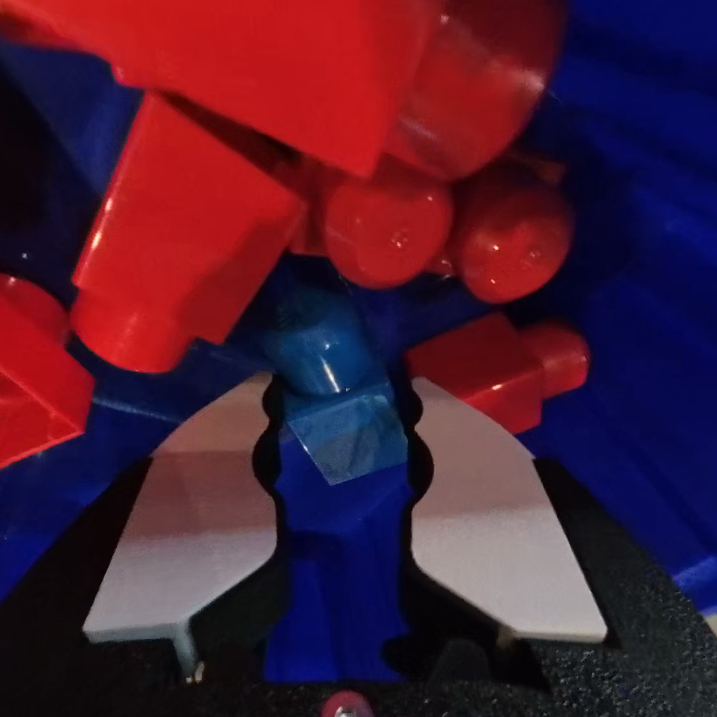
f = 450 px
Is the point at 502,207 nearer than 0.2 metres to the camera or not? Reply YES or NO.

YES

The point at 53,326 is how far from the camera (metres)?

around 0.112 metres

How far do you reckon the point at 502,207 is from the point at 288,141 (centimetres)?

around 5.7 centimetres

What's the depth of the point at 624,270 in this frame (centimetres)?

around 16.3 centimetres

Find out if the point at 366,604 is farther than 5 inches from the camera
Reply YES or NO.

YES

